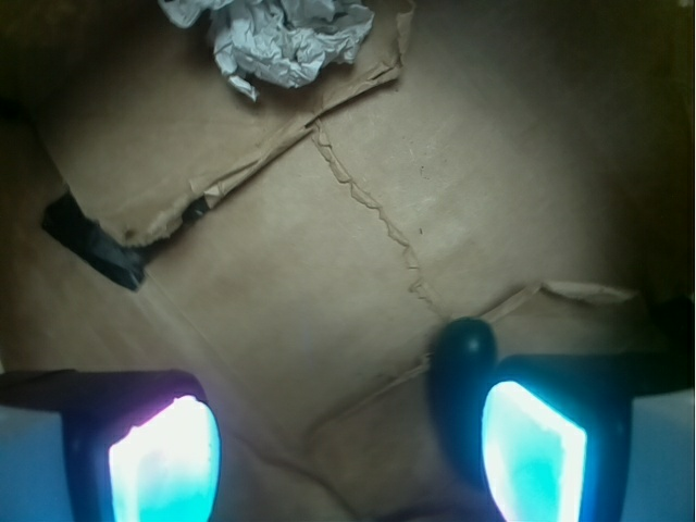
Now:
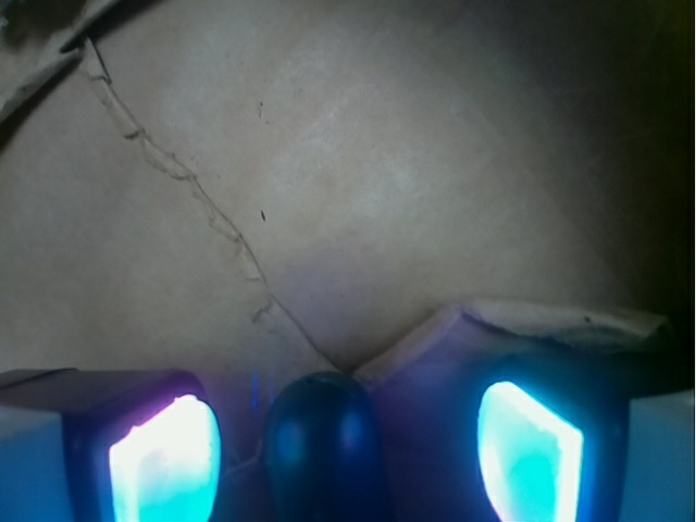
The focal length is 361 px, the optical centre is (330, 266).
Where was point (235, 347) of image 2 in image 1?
[398, 307]
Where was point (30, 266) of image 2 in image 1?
[268, 257]
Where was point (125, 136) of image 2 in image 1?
[340, 181]
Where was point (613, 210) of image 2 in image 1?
[614, 234]
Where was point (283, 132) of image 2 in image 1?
[434, 184]
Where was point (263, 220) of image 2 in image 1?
[421, 234]
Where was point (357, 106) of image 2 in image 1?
[477, 171]
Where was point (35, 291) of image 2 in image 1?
[270, 273]
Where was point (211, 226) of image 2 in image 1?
[389, 236]
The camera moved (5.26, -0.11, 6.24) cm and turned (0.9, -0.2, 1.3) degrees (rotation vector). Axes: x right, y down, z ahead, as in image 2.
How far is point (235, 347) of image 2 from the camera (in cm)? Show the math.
In image 1: (398, 307)
Lens distortion: small
Without the rotation = (398, 307) rotated by (-0.9, 0.2, -1.3) degrees = (400, 311)
Parallax in x = 400 - 235 = 165 px
Pixels from centre = 400 - 330 = 70 px
Depth = (focal length * move right - pixels from centre * move ahead) / parallax = (361 * 5.26 - 70 * 6.24) / 165 = (1898.86 - 436.8) / 165 = 1462.06 / 165 = 8.9 cm
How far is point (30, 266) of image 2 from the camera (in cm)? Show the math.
In image 1: (268, 257)
Lens distortion: too large to triangulate
Depth: about 8.8 cm
